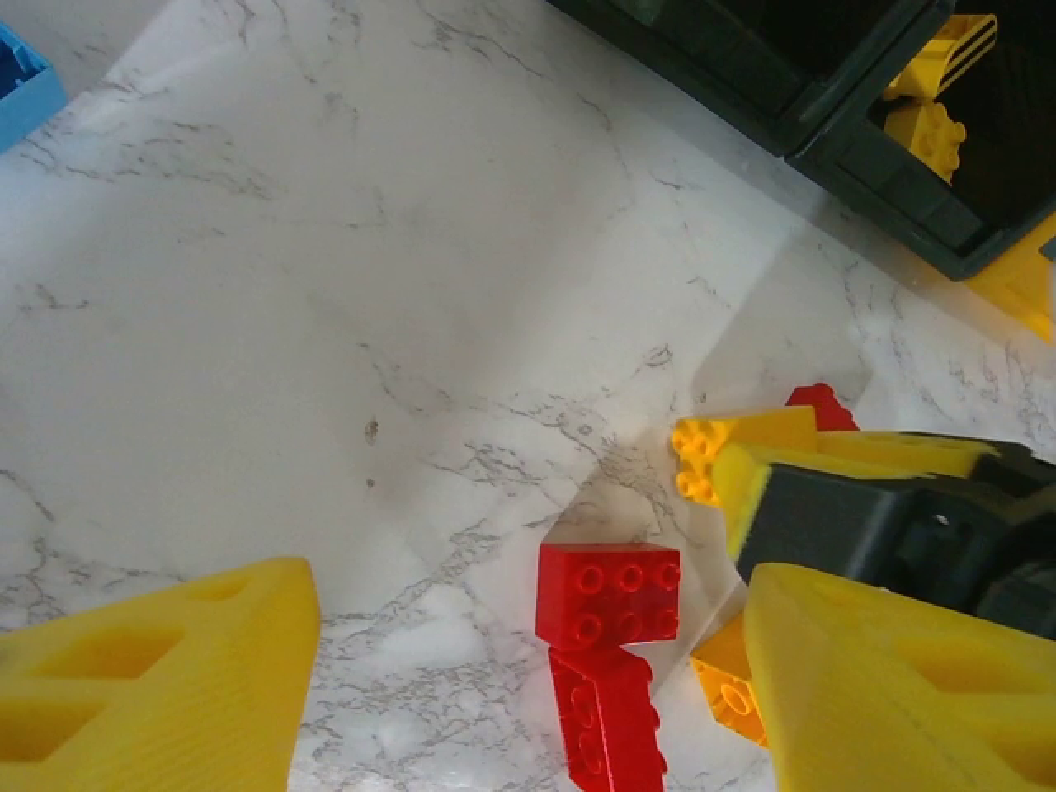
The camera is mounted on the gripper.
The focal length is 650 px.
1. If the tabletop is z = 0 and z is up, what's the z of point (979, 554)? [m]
about 0.121 metres
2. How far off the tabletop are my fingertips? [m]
about 0.119 metres
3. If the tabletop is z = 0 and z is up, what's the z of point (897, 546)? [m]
about 0.103 metres
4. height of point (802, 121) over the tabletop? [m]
about 0.040 metres
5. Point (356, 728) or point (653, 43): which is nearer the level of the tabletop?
point (356, 728)
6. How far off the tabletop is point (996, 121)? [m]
about 0.034 metres
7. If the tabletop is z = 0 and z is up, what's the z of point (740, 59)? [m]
about 0.041 metres
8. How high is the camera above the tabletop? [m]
about 0.205 metres
